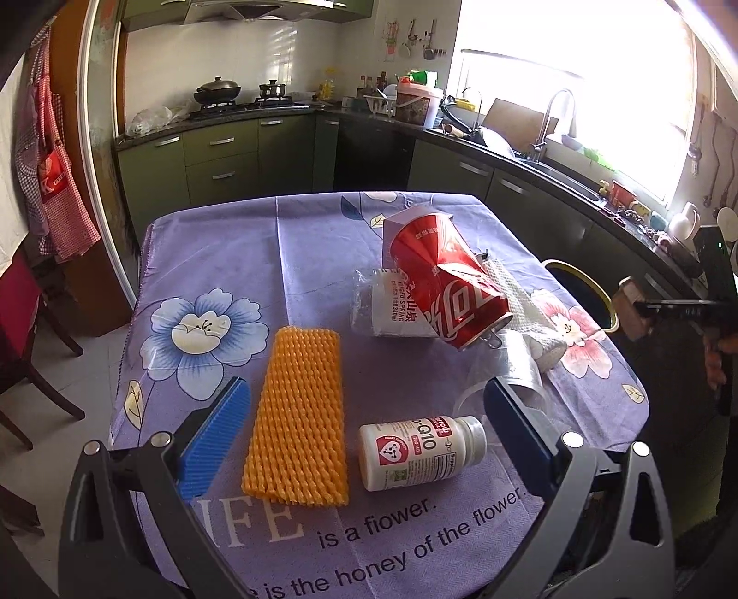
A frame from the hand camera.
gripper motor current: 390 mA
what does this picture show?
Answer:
it shows a gripper over a table in a kitchen, with a few everyday items lying on the tablecloth.
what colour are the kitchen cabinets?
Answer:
they're a dark olive green.
Based on this photo, what's the distance between pixel (403, 127) and the point at (526, 304)?
Answer:
115.1 centimeters
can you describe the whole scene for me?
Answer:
a table with a flowery cloth stands in the middle of a kitchen, with a can, a pill bottle and a few other bits on it. behind it there's an l-shaped counter with pans on a stove and a sink under a bright window. on the right, part of another gripper and someone's hand can be seen.
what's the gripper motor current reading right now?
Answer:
390 mA
